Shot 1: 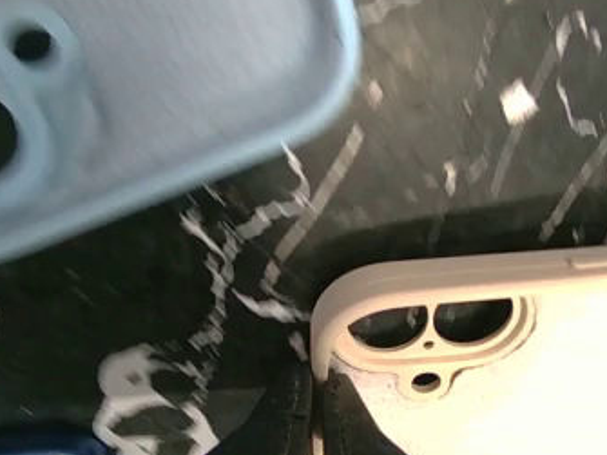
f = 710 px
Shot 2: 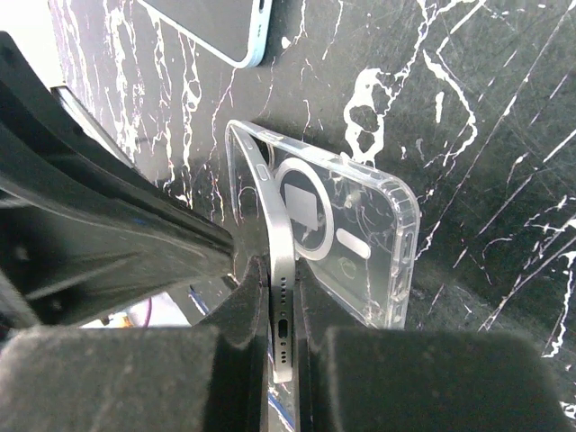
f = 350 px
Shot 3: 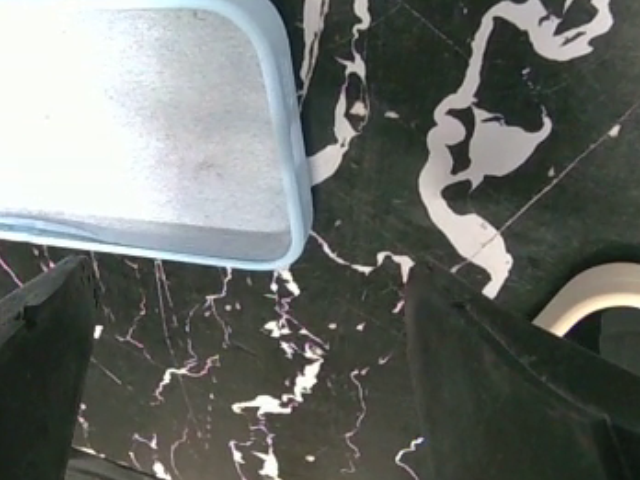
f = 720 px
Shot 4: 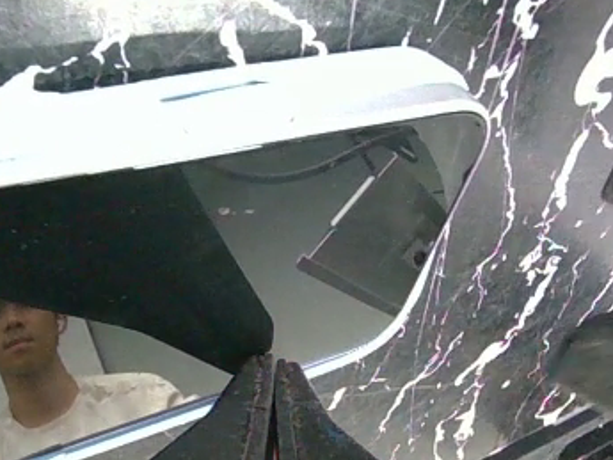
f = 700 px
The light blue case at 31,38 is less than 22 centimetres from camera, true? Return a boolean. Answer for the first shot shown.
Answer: True
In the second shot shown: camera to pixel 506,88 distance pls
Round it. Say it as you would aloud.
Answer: Twelve centimetres.
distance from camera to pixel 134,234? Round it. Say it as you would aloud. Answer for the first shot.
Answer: Twelve centimetres.
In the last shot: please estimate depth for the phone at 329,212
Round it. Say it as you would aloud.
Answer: Twelve centimetres.
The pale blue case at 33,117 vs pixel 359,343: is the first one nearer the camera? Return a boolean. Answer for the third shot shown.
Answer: True
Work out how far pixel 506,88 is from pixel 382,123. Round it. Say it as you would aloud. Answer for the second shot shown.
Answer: Five centimetres.
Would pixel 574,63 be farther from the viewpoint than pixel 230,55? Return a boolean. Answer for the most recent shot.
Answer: True
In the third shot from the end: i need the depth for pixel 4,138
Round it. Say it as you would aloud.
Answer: Ten centimetres.
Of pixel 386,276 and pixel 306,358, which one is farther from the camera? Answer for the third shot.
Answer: Pixel 306,358.
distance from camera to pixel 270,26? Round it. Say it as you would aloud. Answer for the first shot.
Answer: Eleven centimetres.
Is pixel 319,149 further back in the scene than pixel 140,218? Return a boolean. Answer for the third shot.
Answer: False
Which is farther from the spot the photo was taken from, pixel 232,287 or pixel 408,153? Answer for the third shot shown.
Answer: Pixel 232,287.
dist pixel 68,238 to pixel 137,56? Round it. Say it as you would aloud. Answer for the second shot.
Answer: Twenty-five centimetres.
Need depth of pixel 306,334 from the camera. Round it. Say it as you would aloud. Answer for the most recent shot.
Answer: Fifteen centimetres.
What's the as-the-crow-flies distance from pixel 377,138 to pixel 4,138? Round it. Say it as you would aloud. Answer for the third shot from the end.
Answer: Fourteen centimetres.
